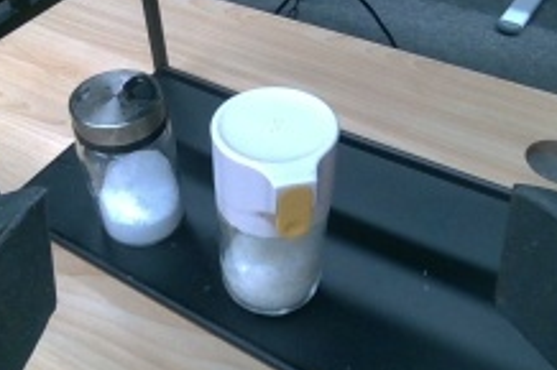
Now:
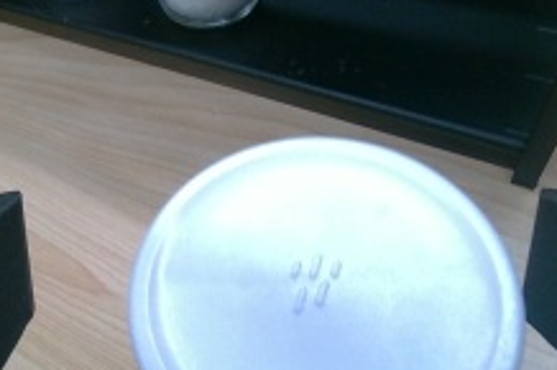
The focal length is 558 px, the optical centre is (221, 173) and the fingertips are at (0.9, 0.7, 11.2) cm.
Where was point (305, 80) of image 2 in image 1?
out of view
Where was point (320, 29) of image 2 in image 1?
[374, 326]
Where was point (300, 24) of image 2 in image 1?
[354, 316]
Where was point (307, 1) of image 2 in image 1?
[361, 285]
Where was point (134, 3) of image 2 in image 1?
[196, 265]
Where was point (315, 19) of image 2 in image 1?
[369, 311]
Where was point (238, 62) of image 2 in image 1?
[293, 363]
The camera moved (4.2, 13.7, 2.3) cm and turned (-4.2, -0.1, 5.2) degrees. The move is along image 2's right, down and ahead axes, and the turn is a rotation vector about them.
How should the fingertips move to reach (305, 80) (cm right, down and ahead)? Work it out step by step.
Same point in image 1: out of view, so can't triangulate
Depth by eye ≈ 28.2 cm
Right of the camera = (x - centre x) * depth / focal length = (305 - 221) * 28.2 / 558 = 4.2 cm
Down from the camera = (y - centre y) * depth / focal length = (80 - 173) * 28.2 / 558 = -4.7 cm
Offset = (right, down, depth) - fingertips = (4.2, -4.7, 28.2) - (0.9, 0.7, 11.2) = (3.3, -5.4, 17.0) cm
Would closing now pinch that exact spot? no
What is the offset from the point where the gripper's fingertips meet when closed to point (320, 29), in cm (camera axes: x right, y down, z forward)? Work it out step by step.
Same point in image 1: (374, 326)
Lens distortion: small
With the camera's turn undone = (374, 326) rotated by (4.2, 0.1, -5.2) degrees = (384, 269)
Parallax in y = 269 - 29 = 240 px
Pixels from centre = 269 - 173 = 96 px
Depth = (focal length * move down - pixels from centre * move ahead) / parallax = (558 * 13.7 - 96 * 2.3) / 240 = (7644.6 - 220.8) / 240 = 7423.8 / 240 = 30.9 cm
Right of the camera = (x - centre x) * depth / focal length = (320 - 221) * 30.9 / 558 = 5.5 cm
Down from the camera = (y - centre y) * depth / focal length = (29 - 173) * 30.9 / 558 = -8.0 cm
Offset = (right, down, depth) - fingertips = (5.5, -8.0, 30.9) - (0.9, 0.7, 11.2) = (4.6, -8.7, 19.7) cm
Would closing now pinch that exact spot? no
